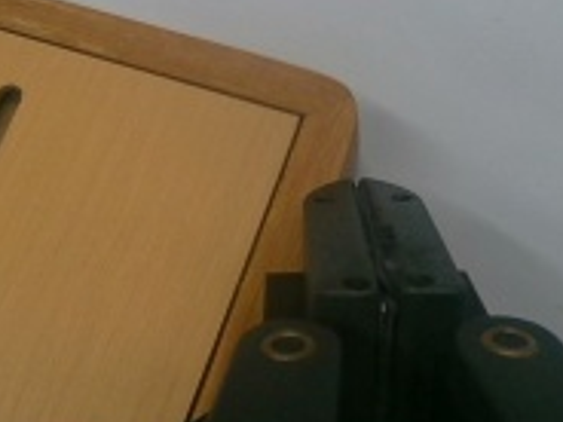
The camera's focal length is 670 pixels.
Measured from the camera, is the surface at (32, 359) farther than the surface at (448, 298)?
Yes.
If you measured straight from the surface at (32, 359) to the surface at (384, 53) with a ruler, what would you get? (Unit: m) Digits only.
0.089
checking depth order, the surface at (78, 154) or the surface at (420, 25) nearer the camera?
surface at (78, 154)
What depth does the camera see the surface at (384, 53) at? (Unit: m) Digits only.
0.138
What distance separates the surface at (191, 129) from the camera? (Unit: m) Digits only.
0.106
